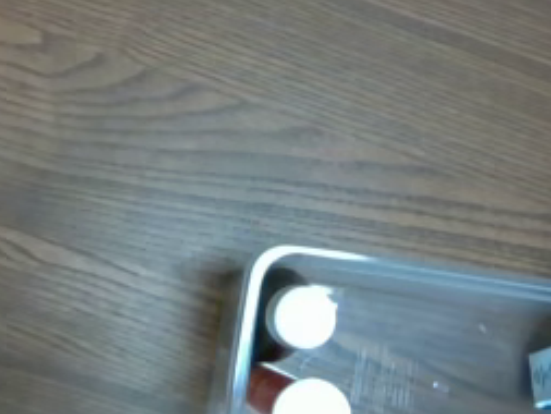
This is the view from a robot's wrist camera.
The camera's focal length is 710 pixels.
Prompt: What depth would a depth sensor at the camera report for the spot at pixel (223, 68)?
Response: 45.6 cm.

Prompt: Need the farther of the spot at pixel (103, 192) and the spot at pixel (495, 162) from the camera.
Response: The spot at pixel (495, 162).

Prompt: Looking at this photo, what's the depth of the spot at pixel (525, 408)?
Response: 48.7 cm.

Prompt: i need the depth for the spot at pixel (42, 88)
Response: 42.1 cm.

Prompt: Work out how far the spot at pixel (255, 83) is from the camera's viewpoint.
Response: 46.1 cm.

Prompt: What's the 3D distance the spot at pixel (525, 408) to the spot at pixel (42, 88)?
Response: 37.2 cm.

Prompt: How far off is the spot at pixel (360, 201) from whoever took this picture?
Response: 47.2 cm.

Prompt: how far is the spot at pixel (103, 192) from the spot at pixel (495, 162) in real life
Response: 26.0 cm.

